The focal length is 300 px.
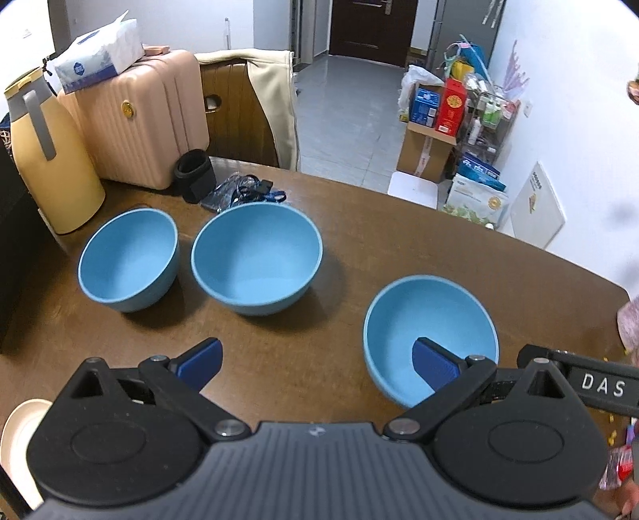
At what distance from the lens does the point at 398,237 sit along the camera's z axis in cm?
44.3

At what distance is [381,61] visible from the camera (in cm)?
353.1

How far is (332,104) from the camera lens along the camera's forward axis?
95.77 inches

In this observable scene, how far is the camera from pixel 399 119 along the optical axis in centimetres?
230.2

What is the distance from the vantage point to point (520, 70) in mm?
1219

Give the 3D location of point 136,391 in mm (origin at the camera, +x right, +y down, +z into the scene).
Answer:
(-63, 43, 83)

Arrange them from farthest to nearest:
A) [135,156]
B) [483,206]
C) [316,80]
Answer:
[316,80], [483,206], [135,156]

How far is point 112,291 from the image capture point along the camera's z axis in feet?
1.087

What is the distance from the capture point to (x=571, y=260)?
711 mm

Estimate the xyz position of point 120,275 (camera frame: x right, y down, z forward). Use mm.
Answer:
(-280, 12, 353)

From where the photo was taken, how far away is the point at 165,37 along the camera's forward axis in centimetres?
187.5

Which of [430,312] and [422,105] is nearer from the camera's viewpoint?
[430,312]

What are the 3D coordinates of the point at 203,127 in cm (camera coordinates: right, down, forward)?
(-21.2, -25.5, 47.5)

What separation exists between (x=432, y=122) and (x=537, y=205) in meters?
0.795

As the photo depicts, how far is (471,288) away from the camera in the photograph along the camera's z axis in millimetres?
395

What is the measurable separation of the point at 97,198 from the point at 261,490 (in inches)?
23.36

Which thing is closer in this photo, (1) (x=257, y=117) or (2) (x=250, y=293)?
(2) (x=250, y=293)

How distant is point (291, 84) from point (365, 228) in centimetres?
34.8

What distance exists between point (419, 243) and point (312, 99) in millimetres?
2569

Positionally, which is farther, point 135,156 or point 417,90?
point 417,90

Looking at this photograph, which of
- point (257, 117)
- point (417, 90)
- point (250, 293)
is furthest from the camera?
point (417, 90)

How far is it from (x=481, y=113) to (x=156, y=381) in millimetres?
1855

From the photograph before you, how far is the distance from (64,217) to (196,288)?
1.040ft
